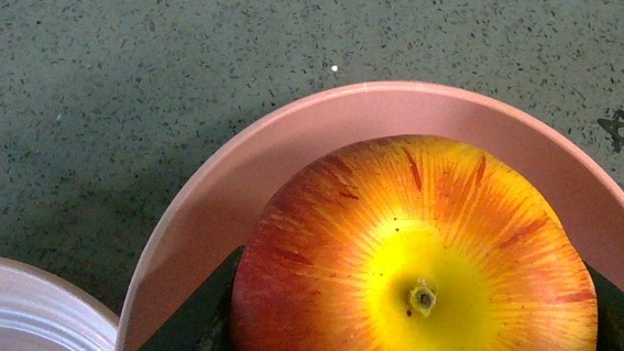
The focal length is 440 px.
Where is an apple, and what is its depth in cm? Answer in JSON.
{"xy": [412, 283], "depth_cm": 7.1}
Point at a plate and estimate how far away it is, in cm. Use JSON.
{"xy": [262, 153], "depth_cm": 11.7}
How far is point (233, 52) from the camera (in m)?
0.192
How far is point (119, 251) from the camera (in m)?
0.160
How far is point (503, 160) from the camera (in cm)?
12.7
